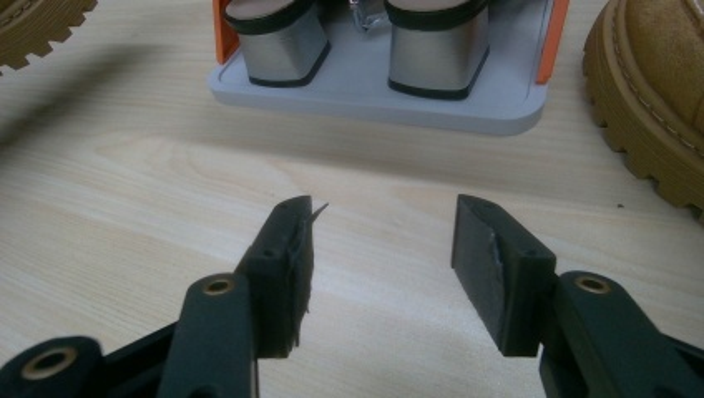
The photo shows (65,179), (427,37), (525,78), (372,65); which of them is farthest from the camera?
(65,179)

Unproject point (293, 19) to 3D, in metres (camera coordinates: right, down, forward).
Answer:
(-0.036, -0.112, 0.224)

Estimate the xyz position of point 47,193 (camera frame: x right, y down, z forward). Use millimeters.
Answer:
(-223, -4, 262)

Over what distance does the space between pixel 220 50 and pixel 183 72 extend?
0.054m

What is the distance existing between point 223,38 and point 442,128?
0.190 m

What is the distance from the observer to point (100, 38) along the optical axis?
39.8 cm

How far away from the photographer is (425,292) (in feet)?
0.524

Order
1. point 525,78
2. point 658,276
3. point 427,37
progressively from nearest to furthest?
point 658,276 → point 427,37 → point 525,78

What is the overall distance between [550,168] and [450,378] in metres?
0.114

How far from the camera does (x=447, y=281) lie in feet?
0.527

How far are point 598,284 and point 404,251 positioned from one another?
0.358ft

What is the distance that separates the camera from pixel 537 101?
192 millimetres

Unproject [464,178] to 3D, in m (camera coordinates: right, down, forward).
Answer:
(0.059, -0.011, 0.190)

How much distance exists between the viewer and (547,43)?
189 mm

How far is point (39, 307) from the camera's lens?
0.667 feet

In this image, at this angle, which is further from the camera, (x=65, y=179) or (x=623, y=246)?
(x=65, y=179)

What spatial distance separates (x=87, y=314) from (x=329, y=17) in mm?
267

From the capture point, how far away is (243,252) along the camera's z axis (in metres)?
0.194

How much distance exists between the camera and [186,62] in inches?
12.81

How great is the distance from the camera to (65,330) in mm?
191

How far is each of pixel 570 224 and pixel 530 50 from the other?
0.117 m

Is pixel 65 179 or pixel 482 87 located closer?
pixel 482 87
